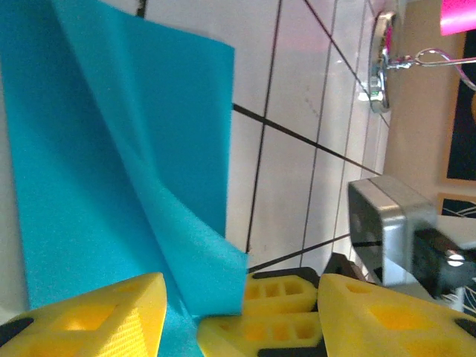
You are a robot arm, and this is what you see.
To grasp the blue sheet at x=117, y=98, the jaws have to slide left.
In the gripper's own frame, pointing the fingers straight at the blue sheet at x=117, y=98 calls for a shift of 4.4cm left and 5.2cm up.
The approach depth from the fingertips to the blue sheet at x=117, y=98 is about 3.8cm.
